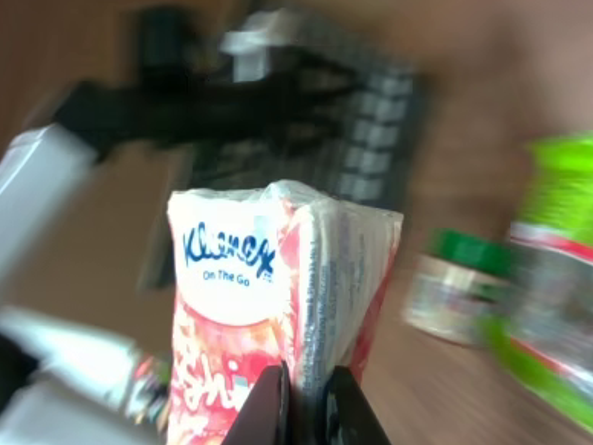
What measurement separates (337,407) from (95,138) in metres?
0.41

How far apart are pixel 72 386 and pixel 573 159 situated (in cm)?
45.5

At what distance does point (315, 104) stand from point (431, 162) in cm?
20.1

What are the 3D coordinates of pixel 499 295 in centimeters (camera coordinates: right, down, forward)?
(14.9, 5.4, 36.1)

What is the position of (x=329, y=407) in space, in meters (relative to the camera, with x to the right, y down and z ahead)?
(0.006, 0.030, 0.082)

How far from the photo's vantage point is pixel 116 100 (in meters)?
0.43

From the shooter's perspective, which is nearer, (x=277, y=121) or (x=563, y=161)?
(x=563, y=161)

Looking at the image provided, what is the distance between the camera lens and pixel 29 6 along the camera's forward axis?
85.5 centimetres

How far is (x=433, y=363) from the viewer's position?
471 millimetres

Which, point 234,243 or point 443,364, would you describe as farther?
point 443,364

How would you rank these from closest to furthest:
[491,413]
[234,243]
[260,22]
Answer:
[234,243] < [491,413] < [260,22]

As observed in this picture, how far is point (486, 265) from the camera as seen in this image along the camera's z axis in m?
0.37

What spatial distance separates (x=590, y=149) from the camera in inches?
12.85

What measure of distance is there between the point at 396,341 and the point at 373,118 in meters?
0.28

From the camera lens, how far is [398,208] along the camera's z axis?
25.50 inches

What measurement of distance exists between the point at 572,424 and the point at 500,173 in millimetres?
228

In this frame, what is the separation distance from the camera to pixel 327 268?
0.304ft

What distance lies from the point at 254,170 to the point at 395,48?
45.7 cm

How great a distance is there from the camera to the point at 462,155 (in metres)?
0.53

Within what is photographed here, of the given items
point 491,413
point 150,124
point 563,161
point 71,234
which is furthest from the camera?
point 71,234

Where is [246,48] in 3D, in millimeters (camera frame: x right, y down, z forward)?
(-48, -170, 480)

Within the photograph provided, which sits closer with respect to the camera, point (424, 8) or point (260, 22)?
point (260, 22)

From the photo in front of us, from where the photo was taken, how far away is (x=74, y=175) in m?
0.43
